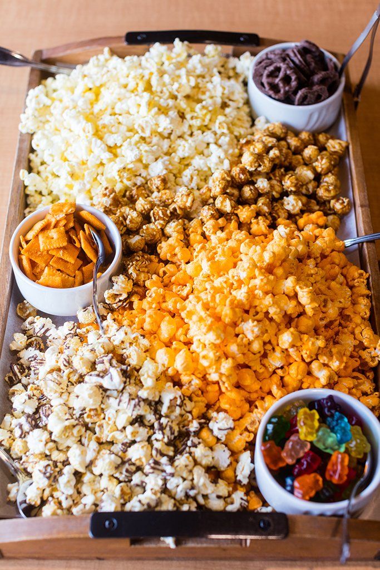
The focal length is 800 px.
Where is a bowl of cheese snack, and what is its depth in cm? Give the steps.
Pixel: (63, 256)
Edges: (30, 303), (95, 210)
Size in the image = √((95 - 30)² + (303 - 210)²) = 113 px
Actual size ≈ 11.0 cm
Distance from the camera = focal length · actual size / size in the image = 800 · 11.0 / 113 = 77.9 cm
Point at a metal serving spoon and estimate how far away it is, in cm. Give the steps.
Pixel: (348, 509)
Edges: (340, 561), (370, 451)
Size in the image = √((370 - 340)² + (561 - 451)²) = 114 px
Actual size ≈ 9.1 cm
Distance from the camera = focal length · actual size / size in the image = 800 · 9.1 / 114 = 63.9 cm
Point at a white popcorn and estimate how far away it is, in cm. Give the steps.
Pixel: (136, 122)
Edges: (21, 171), (245, 91)
Size in the image = √((245 - 21)² + (171 - 91)²) = 238 px
Actual size ≈ 26.1 cm
Distance from the camera = focal length · actual size / size in the image = 800 · 26.1 / 238 = 87.7 cm
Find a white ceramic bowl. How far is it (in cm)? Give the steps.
Pixel: (63, 295)
Edges: (23, 295), (119, 235)
Size in the image = √((119 - 23)² + (295 - 235)²) = 113 px
Actual size ≈ 11.0 cm
Distance from the camera = focal length · actual size / size in the image = 800 · 11.0 / 113 = 77.9 cm
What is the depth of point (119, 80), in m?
0.888
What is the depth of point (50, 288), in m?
0.746
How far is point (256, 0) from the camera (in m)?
1.154
